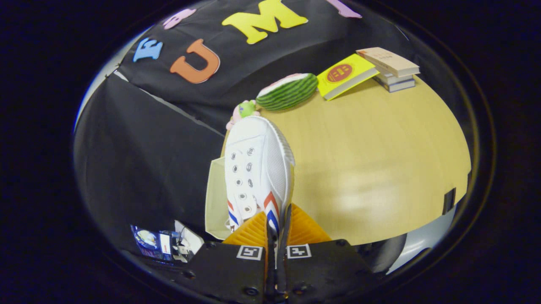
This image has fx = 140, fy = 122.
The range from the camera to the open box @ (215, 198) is 0.40 m.
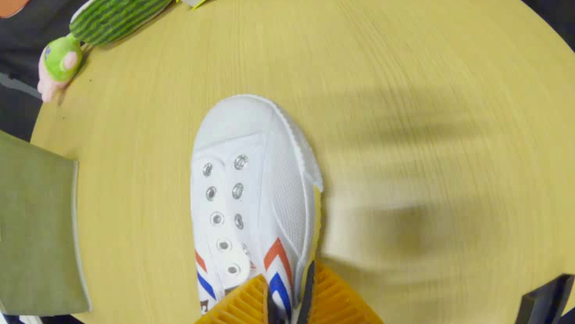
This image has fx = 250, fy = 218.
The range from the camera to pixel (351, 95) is 0.20 m.
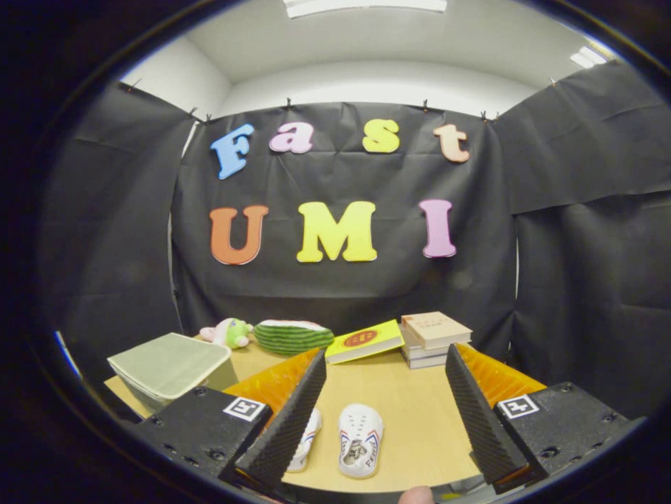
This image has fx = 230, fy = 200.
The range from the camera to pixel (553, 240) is 0.60 m.
